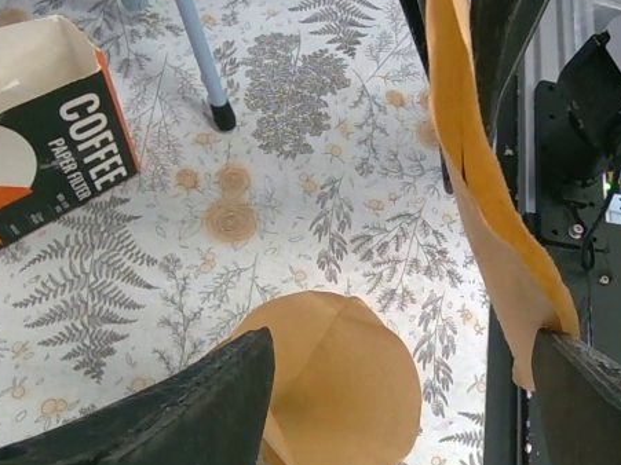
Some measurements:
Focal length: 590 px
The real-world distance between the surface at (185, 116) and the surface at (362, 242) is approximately 8.0 inches.
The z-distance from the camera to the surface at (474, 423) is 18.0 inches.
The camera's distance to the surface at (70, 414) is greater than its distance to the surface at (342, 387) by 4.3 inches.
